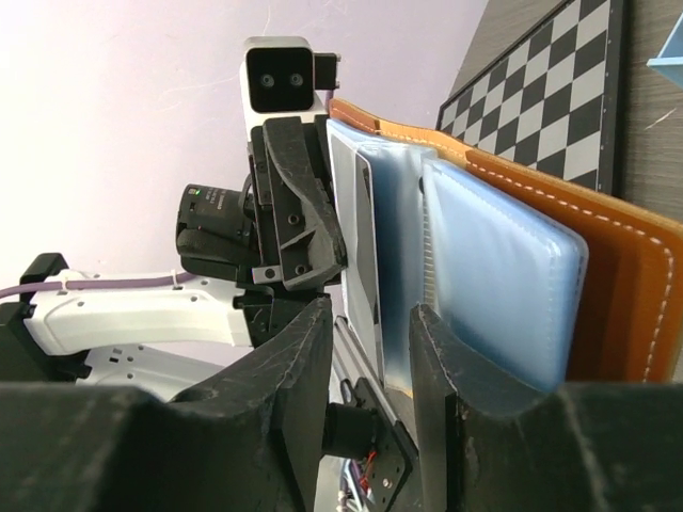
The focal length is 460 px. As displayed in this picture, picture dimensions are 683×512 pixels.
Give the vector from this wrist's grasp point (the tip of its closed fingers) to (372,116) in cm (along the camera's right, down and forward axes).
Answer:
(0.3, -7.0, 2.5)

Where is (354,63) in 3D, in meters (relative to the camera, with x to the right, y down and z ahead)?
(0.024, -0.319, 0.764)

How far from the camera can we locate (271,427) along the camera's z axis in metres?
0.07

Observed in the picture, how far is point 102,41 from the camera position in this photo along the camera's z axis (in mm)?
684

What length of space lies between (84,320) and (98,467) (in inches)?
16.66

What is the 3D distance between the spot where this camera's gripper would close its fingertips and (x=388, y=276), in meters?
0.02

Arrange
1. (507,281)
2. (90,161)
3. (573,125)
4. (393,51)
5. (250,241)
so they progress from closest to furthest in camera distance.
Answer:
(507,281)
(250,241)
(573,125)
(90,161)
(393,51)

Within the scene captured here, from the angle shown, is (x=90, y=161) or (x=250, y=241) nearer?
(x=250, y=241)

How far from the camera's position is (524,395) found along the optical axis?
0.07 meters

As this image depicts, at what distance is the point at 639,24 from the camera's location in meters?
0.38

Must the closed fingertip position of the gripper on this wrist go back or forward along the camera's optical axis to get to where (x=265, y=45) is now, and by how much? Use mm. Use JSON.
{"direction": "forward", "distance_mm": 135}

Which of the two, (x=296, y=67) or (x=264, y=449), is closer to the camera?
(x=264, y=449)

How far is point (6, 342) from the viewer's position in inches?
15.69

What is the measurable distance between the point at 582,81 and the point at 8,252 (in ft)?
2.64

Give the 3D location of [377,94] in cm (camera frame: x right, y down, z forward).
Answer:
(6.2, -27.5, 78.3)

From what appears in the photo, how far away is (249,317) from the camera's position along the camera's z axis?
0.39m

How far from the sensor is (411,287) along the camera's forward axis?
6.00 inches

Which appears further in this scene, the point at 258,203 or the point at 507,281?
the point at 258,203

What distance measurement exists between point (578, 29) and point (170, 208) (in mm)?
619

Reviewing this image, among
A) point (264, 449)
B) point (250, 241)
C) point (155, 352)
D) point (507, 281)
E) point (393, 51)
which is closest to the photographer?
point (264, 449)

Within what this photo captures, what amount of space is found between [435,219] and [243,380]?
0.07m

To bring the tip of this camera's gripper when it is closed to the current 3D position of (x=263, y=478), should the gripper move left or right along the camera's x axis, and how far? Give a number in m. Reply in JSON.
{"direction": "left", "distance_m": 0.020}

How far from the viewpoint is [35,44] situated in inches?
26.43

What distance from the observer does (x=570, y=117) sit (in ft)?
1.31

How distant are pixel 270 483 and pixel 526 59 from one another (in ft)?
1.80

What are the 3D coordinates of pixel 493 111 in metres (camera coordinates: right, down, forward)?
(0.182, -0.172, 0.535)

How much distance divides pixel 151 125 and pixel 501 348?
0.73 m
